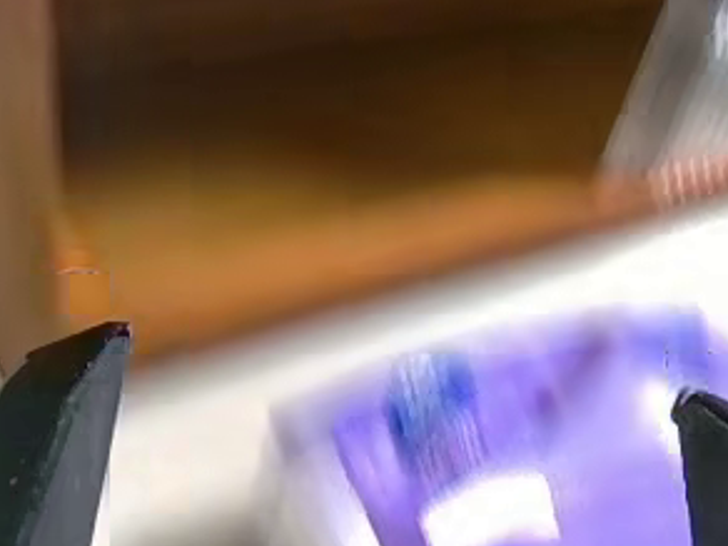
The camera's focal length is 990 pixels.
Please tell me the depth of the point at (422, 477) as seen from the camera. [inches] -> Around 6.7 in.
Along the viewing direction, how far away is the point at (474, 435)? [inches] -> Around 7.0 in.
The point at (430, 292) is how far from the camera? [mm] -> Around 289 mm.
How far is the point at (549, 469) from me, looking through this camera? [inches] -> Around 6.9 in.
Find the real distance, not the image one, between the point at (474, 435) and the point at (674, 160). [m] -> Around 0.188 m.
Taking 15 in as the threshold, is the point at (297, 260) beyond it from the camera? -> No.
